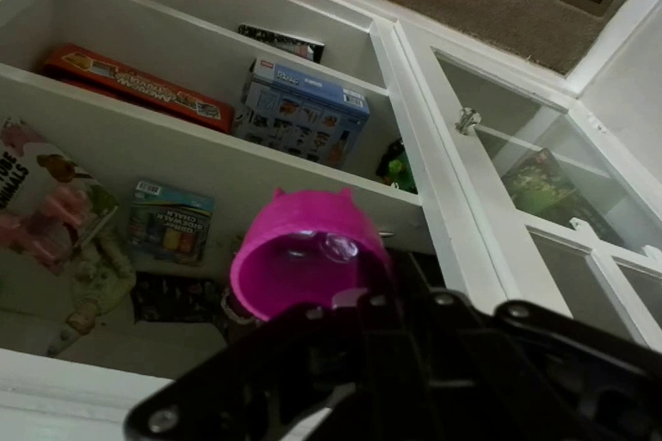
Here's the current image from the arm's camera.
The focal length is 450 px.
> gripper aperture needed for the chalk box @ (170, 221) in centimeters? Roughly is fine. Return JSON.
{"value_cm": 9}
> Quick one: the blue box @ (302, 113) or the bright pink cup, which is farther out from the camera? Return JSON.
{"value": "blue box"}
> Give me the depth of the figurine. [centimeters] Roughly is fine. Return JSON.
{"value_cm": 56}
